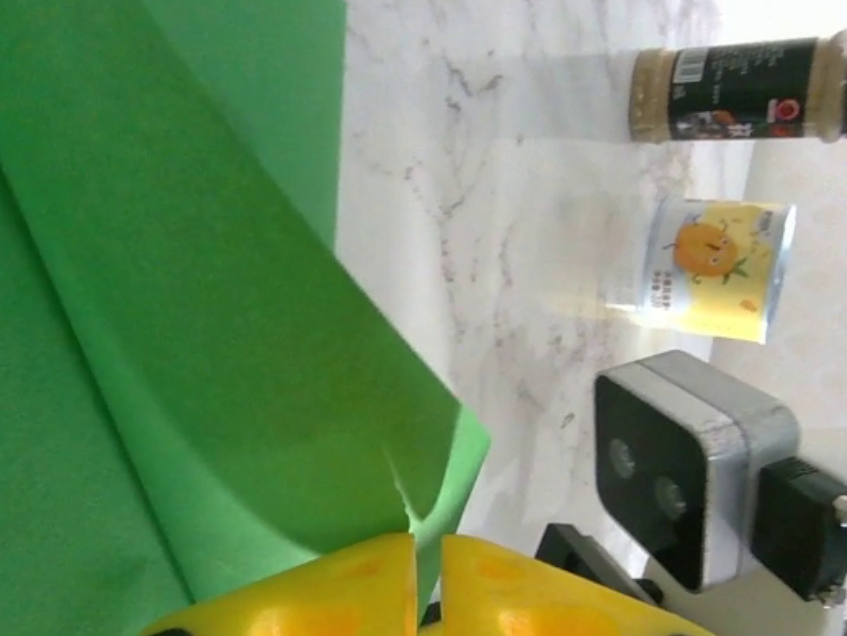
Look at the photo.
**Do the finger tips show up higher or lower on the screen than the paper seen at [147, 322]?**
Lower.

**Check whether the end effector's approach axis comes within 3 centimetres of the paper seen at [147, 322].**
No.

